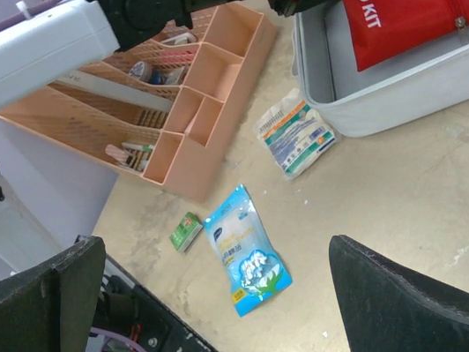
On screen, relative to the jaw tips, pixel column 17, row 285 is lower.
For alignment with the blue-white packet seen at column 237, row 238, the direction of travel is right.
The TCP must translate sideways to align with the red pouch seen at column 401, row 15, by 19.6 centimetres right.
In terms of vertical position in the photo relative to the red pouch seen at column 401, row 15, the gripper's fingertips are further down.
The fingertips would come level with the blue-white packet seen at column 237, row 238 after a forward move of 21.7 centimetres.
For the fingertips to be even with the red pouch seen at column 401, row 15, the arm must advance 33.0 centimetres.
